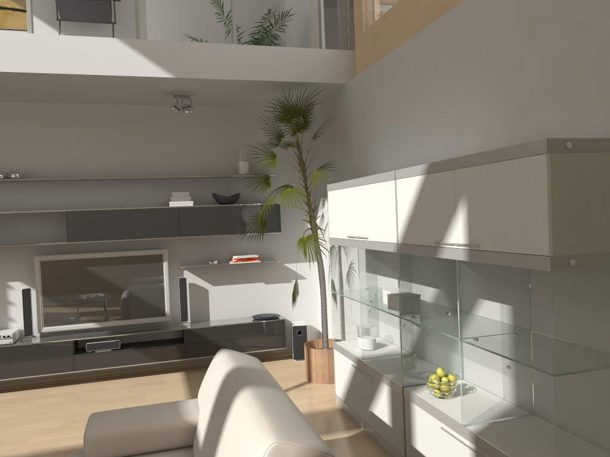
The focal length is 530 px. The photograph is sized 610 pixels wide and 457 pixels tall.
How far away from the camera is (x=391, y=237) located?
312cm

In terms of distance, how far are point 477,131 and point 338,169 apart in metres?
2.26

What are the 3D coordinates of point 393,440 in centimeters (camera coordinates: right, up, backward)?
(54, -129, -322)

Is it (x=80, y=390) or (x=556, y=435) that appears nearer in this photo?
(x=556, y=435)

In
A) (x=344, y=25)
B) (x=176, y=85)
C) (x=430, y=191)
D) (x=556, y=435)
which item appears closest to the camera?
(x=556, y=435)

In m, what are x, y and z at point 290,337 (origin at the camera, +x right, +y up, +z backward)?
(-0.16, -1.20, -5.80)

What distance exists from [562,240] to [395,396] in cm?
164

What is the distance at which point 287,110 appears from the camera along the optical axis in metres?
4.50

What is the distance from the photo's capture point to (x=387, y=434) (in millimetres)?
3295

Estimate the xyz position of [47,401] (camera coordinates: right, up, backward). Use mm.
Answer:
(-2219, -1499, -4561)

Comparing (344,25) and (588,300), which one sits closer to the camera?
(588,300)

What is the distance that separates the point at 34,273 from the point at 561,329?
4.74 meters

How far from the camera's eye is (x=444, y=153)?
3261mm

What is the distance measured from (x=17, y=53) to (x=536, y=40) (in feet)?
12.0

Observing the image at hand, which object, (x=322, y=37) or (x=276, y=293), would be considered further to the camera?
(x=276, y=293)

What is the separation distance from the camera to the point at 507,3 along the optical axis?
8.66 feet

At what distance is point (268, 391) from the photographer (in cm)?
211

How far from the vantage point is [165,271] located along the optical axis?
5.32 m

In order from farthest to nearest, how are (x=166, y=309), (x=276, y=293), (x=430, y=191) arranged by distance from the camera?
(x=276, y=293) → (x=166, y=309) → (x=430, y=191)

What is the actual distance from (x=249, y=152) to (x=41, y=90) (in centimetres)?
203

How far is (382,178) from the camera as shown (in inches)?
126

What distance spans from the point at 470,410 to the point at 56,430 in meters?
3.05

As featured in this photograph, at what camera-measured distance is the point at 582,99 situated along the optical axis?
221cm
